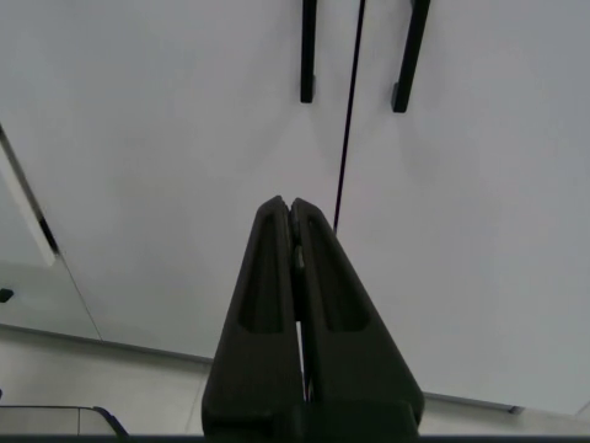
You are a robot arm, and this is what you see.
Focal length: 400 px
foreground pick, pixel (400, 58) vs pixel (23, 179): pixel (400, 58)
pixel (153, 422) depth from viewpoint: 672 mm
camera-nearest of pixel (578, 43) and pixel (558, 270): pixel (578, 43)
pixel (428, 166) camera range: 396 mm
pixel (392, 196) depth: 423 mm
